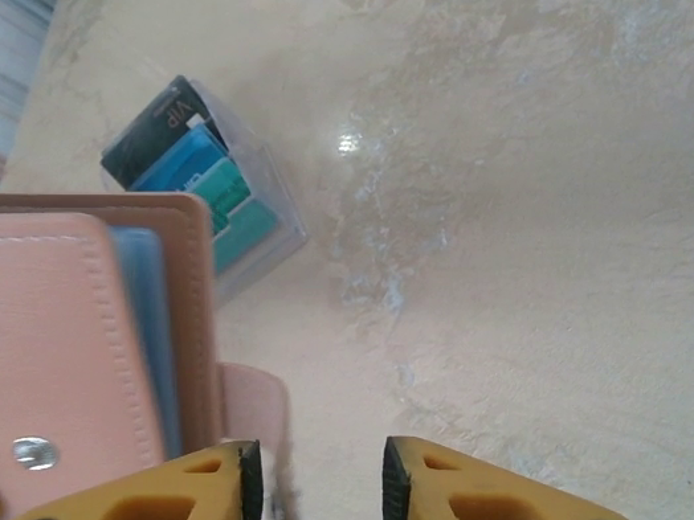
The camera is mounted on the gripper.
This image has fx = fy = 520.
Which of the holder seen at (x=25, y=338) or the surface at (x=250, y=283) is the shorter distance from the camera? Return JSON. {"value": "holder seen at (x=25, y=338)"}
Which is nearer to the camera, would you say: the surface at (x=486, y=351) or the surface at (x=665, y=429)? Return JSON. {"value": "surface at (x=665, y=429)"}
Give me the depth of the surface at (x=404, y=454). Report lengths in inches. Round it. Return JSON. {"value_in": 3}
